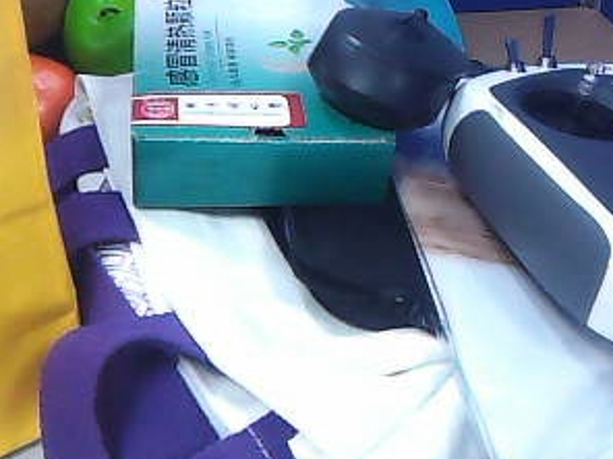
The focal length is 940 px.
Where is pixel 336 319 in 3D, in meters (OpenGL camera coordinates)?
(0.012, -0.035, -0.366)

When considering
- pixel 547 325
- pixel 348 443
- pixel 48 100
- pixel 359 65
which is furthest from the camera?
pixel 48 100

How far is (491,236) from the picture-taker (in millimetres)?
375

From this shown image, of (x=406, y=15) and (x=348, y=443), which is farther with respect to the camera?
(x=406, y=15)

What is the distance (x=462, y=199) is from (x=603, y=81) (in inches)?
3.21

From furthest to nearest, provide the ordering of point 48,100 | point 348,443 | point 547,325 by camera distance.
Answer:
point 48,100 > point 547,325 > point 348,443

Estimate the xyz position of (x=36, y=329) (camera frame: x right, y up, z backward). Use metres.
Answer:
(-0.095, -0.035, -0.332)

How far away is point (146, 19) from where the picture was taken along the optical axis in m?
0.44

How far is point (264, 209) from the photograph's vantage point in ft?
1.33

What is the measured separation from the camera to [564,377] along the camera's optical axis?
1.058 ft

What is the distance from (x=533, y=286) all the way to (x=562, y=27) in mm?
390

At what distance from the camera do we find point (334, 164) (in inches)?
14.99

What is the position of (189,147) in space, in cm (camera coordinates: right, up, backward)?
(-4.6, 3.2, -36.8)

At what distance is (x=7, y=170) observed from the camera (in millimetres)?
300

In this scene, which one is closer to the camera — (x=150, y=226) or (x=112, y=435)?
(x=112, y=435)

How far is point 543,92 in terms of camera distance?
1.279ft

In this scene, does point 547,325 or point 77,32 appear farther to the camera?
point 77,32

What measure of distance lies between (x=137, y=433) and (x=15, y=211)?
8.3cm

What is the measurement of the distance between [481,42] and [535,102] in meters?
0.29

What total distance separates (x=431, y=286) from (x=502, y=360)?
0.04 meters

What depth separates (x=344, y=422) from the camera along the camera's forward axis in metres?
0.30

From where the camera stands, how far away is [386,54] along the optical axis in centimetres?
37.5

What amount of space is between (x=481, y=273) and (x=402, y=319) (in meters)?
0.03
